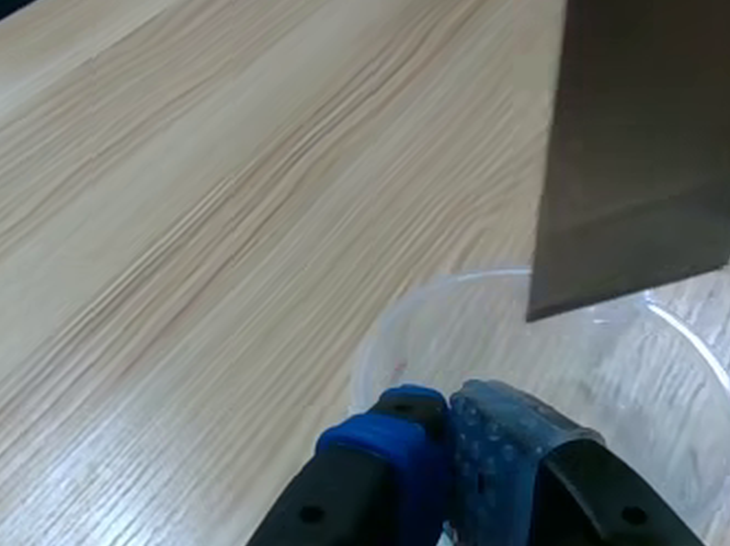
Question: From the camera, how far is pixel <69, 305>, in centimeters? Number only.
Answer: 34.8

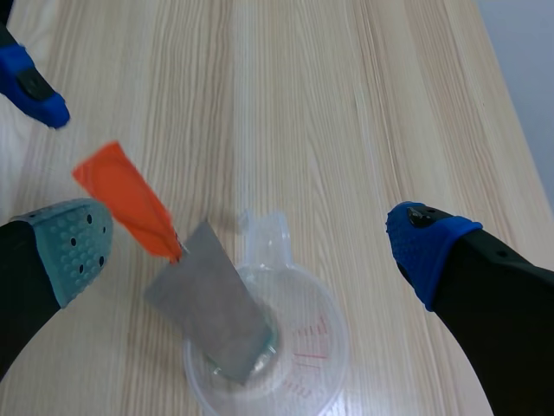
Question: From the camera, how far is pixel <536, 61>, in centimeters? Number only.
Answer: 58.9

